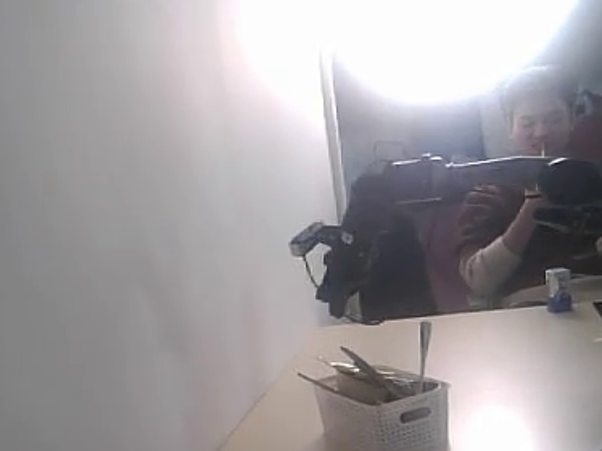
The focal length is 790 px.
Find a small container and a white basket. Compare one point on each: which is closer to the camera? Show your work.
Small container: pixel (559, 279), depth ~ 152.0 cm
White basket: pixel (401, 426), depth ~ 102.5 cm
Comparison: 102.5 < 152.0
Closer to the camera: white basket
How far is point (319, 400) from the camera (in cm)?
119.7
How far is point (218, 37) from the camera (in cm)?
126.3
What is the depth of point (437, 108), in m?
2.462
